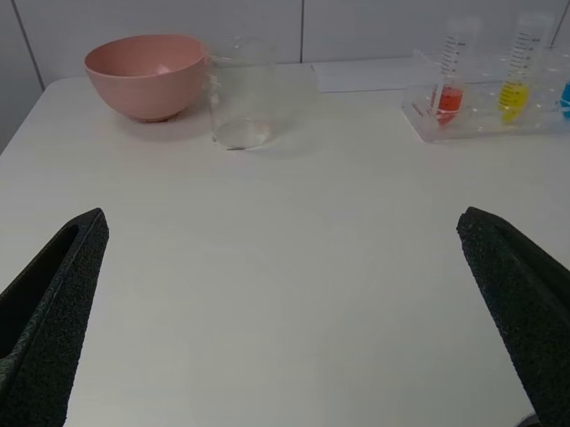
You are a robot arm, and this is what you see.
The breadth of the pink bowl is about 12.9 centimeters.
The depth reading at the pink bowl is 49.4 centimeters.
